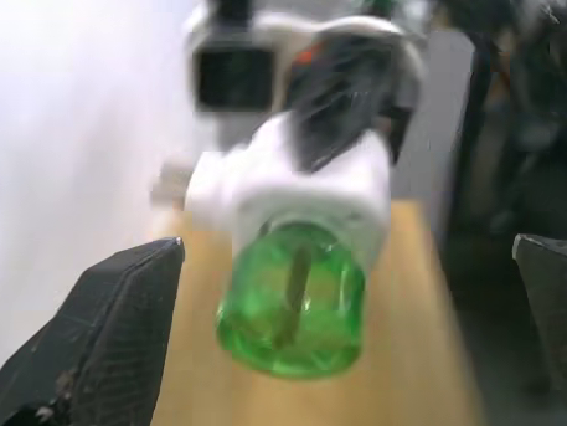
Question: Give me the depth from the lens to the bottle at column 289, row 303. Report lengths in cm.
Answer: 12.2cm.

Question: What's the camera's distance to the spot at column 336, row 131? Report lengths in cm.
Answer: 15.1cm.

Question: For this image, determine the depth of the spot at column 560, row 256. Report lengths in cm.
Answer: 8.4cm.

